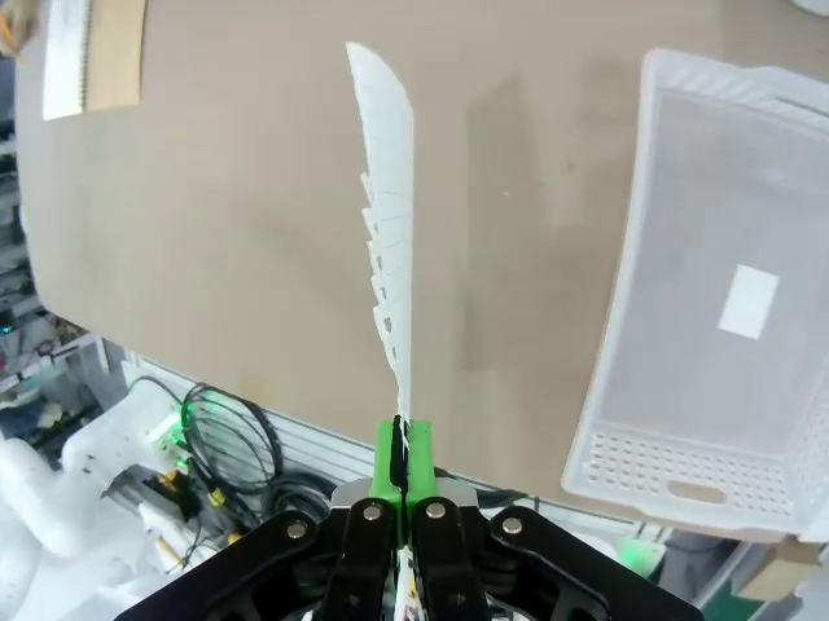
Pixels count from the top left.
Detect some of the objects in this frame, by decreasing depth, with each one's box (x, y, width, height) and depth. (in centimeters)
spiral notebook: [43, 0, 103, 120]; 42.2 cm
white plastic basket: [562, 50, 267, 491]; 31.5 cm

